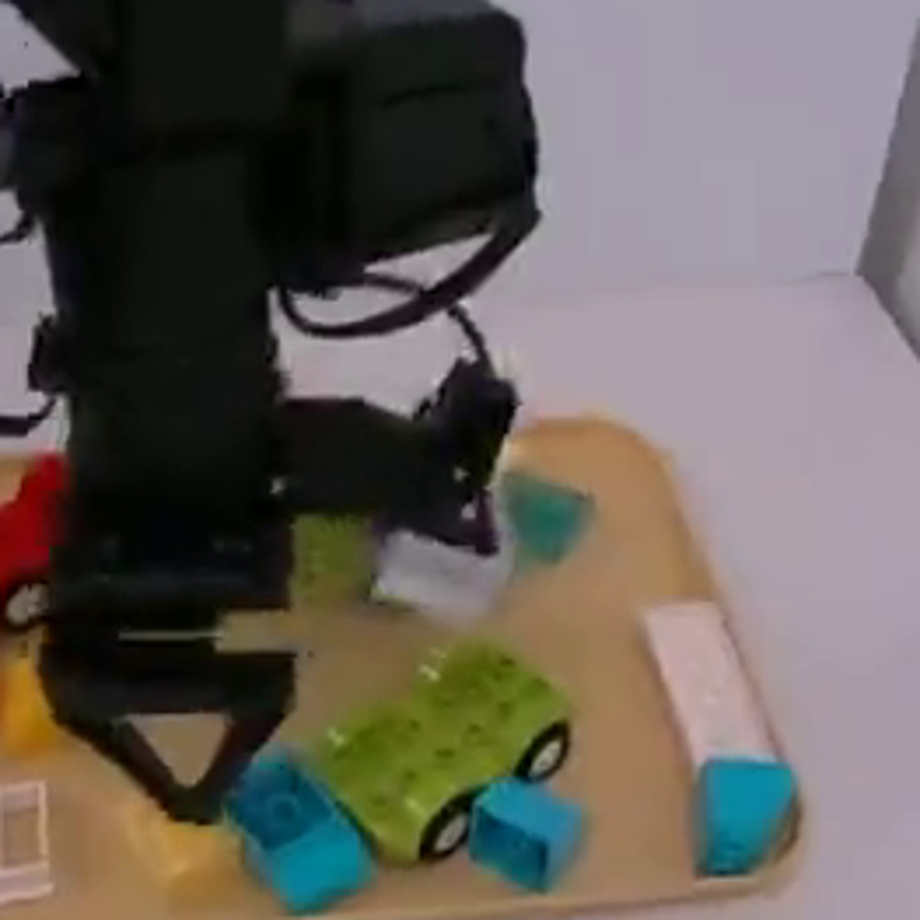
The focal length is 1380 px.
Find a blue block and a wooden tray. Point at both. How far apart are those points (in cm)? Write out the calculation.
Blue block: pixel (526, 841), depth ≈ 46.6 cm
Wooden tray: pixel (571, 613), depth ≈ 57.8 cm
Difference in the image plane ≈ 7.8 cm
Depth difference = 57.8 - 46.6 = 11.2 cm
Straight-line distance = √(difference in the image plane² + depth difference²) = √(7.8² + 11.2²) = 13.6 cm
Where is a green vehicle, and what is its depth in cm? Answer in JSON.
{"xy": [407, 764], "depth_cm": 48.7}
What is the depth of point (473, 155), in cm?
35.6
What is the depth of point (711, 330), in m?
0.749
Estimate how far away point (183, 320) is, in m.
0.338
